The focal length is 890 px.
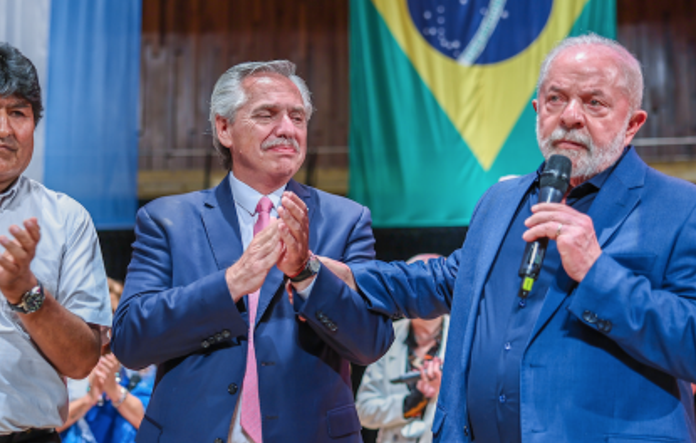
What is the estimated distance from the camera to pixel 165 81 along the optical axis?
9514 mm

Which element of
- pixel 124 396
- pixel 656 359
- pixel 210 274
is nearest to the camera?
pixel 656 359

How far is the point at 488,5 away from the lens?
538cm

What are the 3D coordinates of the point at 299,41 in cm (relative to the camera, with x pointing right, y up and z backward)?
(-52, 194, -954)

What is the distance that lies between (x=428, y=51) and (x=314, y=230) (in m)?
3.41

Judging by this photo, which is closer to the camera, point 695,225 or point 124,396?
point 695,225

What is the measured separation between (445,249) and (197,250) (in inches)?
183

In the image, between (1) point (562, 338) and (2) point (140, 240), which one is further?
(2) point (140, 240)

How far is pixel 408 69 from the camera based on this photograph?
5391mm

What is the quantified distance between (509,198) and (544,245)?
13.6 inches

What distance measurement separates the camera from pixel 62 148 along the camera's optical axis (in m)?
4.22

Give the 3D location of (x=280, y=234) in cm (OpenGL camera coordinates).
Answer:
(-14, -3, -188)

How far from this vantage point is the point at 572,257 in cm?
163

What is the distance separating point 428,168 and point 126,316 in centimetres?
342

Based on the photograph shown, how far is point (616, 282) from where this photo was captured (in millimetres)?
1609

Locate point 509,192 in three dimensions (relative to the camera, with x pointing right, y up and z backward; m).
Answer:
(0.37, 0.07, -2.03)

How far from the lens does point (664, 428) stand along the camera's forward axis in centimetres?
165

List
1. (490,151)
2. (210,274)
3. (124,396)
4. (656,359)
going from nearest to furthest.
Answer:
(656,359), (210,274), (124,396), (490,151)

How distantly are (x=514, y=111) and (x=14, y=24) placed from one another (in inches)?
110

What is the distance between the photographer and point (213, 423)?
6.37ft

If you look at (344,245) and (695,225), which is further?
(344,245)

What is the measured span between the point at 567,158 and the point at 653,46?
814cm

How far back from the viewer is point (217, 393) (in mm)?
1966
